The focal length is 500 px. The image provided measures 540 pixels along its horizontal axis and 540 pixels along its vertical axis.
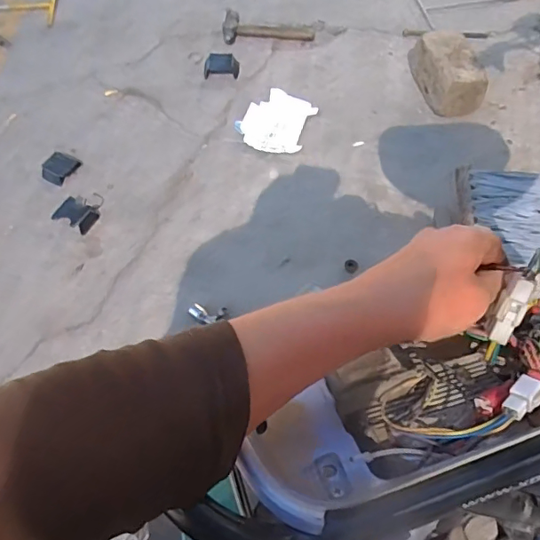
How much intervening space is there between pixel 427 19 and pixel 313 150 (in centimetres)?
56.9

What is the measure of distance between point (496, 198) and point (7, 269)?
0.933m

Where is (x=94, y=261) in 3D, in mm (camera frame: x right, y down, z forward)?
(-352, -17, 1002)

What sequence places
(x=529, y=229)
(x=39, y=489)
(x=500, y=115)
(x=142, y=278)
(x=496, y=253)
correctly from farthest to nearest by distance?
(x=500, y=115) > (x=142, y=278) > (x=529, y=229) > (x=496, y=253) > (x=39, y=489)

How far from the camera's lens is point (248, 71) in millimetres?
1289

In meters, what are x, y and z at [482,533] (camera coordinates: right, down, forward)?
(0.147, 0.182, 0.345)

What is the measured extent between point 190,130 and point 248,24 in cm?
38.2

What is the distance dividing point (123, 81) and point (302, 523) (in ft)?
4.065

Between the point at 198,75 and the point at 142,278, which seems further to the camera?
the point at 198,75

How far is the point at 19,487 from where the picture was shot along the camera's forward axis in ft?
0.651

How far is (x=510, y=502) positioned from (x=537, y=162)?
0.982 metres

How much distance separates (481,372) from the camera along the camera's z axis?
0.355 meters

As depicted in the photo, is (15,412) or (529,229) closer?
(15,412)

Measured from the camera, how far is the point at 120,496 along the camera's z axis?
0.736ft

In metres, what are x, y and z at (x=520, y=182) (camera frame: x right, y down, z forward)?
(0.452, -0.157, 0.899)

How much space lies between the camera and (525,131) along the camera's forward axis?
1145 mm

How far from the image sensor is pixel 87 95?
1.240 m

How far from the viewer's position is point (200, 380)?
23.2 centimetres

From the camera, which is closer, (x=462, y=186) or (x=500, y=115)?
(x=462, y=186)

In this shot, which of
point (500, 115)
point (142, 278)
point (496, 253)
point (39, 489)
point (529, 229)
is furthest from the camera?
point (500, 115)

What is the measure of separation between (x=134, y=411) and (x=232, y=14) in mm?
1375

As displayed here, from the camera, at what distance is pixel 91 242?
1.045 meters

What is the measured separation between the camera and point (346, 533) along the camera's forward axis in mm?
263
